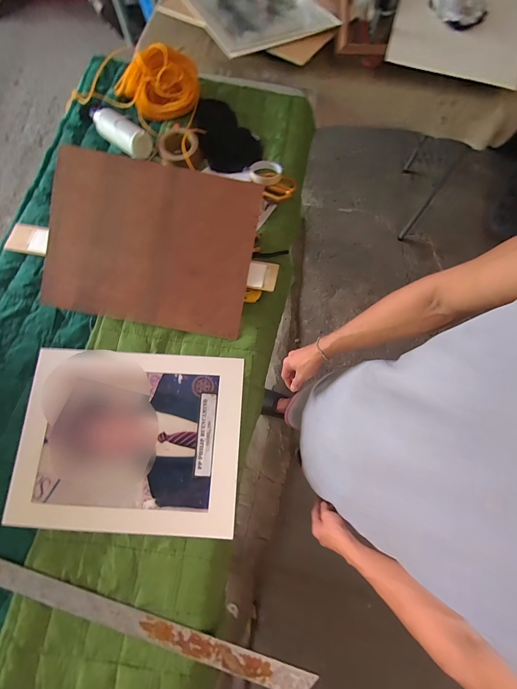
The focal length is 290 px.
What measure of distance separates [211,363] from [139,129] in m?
0.665

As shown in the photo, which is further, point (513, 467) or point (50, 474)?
point (50, 474)

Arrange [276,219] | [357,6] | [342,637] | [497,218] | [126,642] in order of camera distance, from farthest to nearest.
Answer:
[497,218], [342,637], [357,6], [276,219], [126,642]

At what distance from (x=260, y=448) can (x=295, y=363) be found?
0.821m

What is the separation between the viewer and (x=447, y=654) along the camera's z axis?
0.973 ft

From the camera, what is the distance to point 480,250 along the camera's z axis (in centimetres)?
159.4

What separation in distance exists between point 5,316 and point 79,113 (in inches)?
24.34

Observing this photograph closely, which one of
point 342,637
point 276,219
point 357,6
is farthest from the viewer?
point 342,637

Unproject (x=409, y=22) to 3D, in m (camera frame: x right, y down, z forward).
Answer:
(0.453, -0.964, 0.859)

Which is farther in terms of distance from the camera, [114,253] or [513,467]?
[114,253]

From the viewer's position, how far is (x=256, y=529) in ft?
3.922

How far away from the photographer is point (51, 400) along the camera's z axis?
0.575 meters

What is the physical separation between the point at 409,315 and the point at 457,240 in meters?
1.586

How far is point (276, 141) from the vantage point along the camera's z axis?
0.826 m

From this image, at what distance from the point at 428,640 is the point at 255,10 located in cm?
146.9

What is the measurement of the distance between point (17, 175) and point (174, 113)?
1.567 m

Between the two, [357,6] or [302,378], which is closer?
[302,378]

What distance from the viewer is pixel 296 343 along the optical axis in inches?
56.84

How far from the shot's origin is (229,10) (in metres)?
0.864

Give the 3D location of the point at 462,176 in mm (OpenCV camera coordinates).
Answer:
(1130, -932, 1591)

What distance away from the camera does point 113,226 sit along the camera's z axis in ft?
2.072

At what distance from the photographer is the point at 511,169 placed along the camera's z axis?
1.651 metres

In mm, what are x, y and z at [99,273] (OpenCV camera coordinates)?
(-356, -160, 644)
